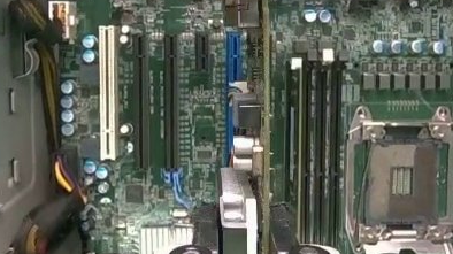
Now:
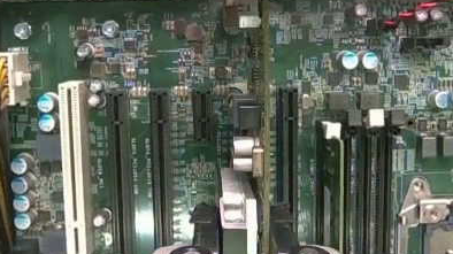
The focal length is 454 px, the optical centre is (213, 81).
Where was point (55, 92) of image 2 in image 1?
[95, 34]
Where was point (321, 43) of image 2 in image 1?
[290, 4]
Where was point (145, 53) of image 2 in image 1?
[161, 8]
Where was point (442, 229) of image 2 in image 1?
[379, 145]
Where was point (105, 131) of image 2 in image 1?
[130, 65]
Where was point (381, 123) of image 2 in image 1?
[331, 59]
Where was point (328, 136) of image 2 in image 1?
[293, 67]
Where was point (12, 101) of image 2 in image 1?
[67, 35]
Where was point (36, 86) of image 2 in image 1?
[81, 30]
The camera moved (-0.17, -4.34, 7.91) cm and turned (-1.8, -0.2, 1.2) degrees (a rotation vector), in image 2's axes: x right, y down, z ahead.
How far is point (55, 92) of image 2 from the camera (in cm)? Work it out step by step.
In image 1: (95, 34)
Lens distortion: small
Without the rotation = (95, 34) rotated by (1.8, 0.2, -1.2) degrees = (95, 22)
Shift in y = 22 - 92 = -70 px
Pixels from centre = 22 - 81 = -59 px
Depth = (focal length * move down - pixels from centre * move ahead) / shift = (454 * (-4.34) - (-59) * 7.91) / (-70) = (-1970.36 - (-466.69)) / (-70) = -1503.67 / (-70) = 21.5 cm
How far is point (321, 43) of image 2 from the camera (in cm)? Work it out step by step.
In image 1: (290, 4)
Lens distortion: small
Without the rotation = (290, 4) rotated by (1.8, 0.2, -1.2) degrees = (290, -12)
Shift in y = -12 - 43 = -55 px
Pixels from centre = -12 - 81 = -93 px
Depth = (focal length * move down - pixels from centre * move ahead) / shift = (454 * (-4.34) - (-93) * 7.91) / (-55) = (-1970.36 - (-735.63)) / (-55) = -1234.73 / (-55) = 22.4 cm
